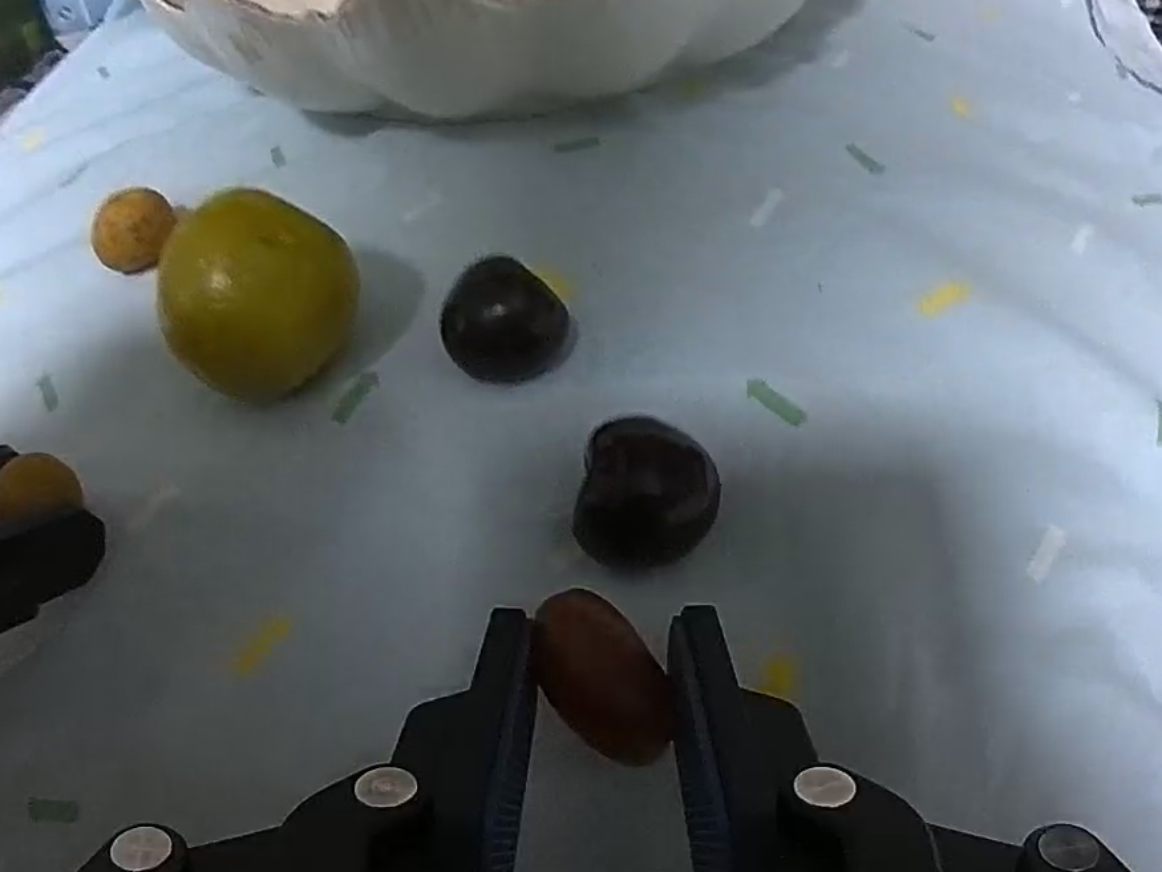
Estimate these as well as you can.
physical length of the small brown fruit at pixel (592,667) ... 1.1 inches.
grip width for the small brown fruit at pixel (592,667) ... 0.6 inches.
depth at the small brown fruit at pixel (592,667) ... 4.4 inches.
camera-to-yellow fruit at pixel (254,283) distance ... 6.2 inches.
